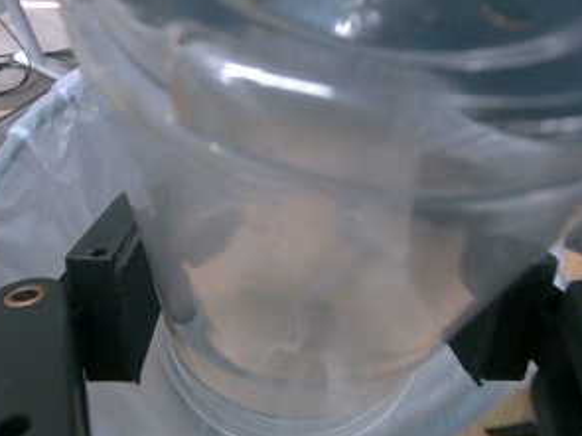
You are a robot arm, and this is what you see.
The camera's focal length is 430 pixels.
<question>i need the depth for the spot at pixel x=40, y=174</question>
<answer>It's about 19.3 cm away.</answer>
<question>Check: the spot at pixel x=26, y=243 nearer than 7.5 cm to camera?</question>
<answer>no</answer>
<question>How far is the spot at pixel x=551, y=306 from me, looking through this camera?</question>
<answer>It's 8.1 cm away.</answer>
<question>How far is the spot at pixel x=119, y=296 from where the picture was taken?</question>
<answer>I'd estimate 7.4 cm.</answer>
